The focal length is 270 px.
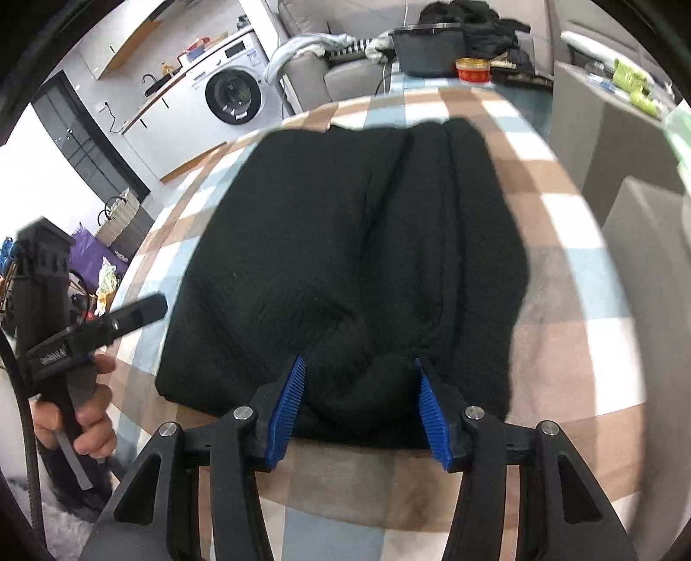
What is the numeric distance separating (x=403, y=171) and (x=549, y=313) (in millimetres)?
172

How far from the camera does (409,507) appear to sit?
0.11m

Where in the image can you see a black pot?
[429, 48]

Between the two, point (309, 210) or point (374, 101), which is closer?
point (309, 210)

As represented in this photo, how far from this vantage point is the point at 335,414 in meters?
0.13

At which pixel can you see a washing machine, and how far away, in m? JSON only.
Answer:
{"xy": [233, 95], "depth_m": 1.531}

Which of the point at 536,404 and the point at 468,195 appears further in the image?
the point at 468,195

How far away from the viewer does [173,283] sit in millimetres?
270

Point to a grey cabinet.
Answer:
(604, 125)

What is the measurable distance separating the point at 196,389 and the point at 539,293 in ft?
0.84

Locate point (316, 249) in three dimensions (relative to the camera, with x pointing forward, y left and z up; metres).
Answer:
(0.189, 0.028, 0.033)

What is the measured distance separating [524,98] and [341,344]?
992 mm

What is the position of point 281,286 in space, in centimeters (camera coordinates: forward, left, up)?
(17.4, 5.0, 0.6)

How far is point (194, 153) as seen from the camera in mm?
2120

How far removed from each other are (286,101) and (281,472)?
7.208 ft

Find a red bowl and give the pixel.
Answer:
(473, 69)

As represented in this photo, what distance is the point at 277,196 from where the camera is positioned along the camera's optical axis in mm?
238

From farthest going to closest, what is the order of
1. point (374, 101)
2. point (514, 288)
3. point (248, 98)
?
point (248, 98) > point (374, 101) > point (514, 288)

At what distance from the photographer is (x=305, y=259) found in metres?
0.19

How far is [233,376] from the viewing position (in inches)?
6.32

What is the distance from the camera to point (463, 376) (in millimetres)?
135
